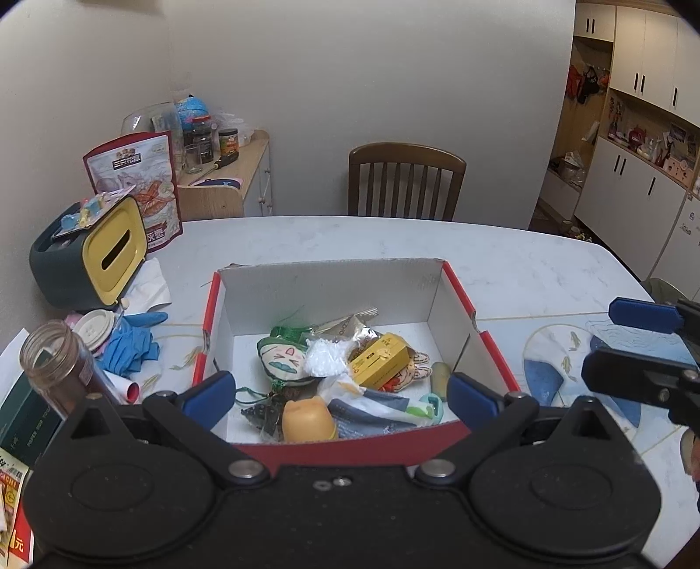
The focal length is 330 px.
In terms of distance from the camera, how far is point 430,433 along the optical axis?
9.27 inches

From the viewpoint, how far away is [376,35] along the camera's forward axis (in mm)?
868

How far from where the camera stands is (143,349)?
0.362 metres

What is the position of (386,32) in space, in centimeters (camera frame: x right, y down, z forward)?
(15.0, -94.0, 85.8)

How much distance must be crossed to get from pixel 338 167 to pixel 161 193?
829 mm

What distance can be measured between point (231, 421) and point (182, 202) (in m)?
0.509

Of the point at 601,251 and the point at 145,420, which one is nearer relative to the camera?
the point at 145,420

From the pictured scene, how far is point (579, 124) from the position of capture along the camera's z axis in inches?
81.52

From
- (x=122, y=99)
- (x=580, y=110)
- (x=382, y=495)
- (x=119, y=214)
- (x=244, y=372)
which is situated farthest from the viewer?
(x=580, y=110)

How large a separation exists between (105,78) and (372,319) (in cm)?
80.8

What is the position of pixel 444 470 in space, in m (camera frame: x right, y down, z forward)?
(0.021, 0.035, 0.058)

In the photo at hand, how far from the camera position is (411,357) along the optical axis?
36.0 centimetres

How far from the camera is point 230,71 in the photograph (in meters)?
0.898

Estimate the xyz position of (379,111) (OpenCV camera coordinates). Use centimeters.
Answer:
(13.2, -69.7, 107.0)

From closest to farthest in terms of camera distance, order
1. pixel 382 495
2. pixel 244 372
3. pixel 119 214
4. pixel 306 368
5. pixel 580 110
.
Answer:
pixel 382 495 < pixel 306 368 < pixel 244 372 < pixel 119 214 < pixel 580 110

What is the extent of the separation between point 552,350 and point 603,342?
0.450 ft

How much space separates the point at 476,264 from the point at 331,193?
846mm

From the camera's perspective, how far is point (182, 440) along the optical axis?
66 millimetres

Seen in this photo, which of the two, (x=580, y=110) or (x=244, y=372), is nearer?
(x=244, y=372)

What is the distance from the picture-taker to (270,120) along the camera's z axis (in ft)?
3.446

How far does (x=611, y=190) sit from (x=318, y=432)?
275.8cm

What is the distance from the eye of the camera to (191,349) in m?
0.395

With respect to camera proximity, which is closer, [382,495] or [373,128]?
[382,495]
